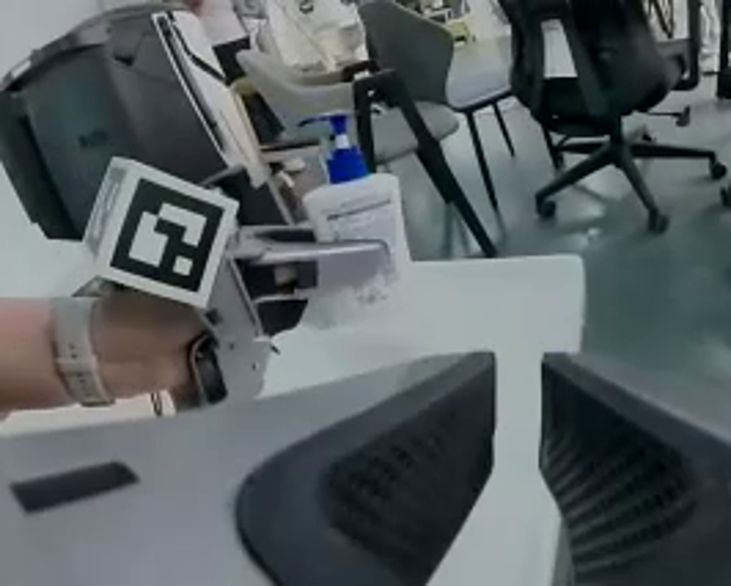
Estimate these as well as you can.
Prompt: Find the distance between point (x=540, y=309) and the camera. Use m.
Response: 0.381 metres

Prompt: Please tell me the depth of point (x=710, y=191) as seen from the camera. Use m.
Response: 0.972 metres

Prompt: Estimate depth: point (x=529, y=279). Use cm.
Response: 41.4 centimetres

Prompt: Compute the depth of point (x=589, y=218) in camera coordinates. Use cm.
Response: 115.3 centimetres

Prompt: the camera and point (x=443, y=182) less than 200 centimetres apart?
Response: Yes

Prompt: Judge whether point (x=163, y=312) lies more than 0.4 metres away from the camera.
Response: No

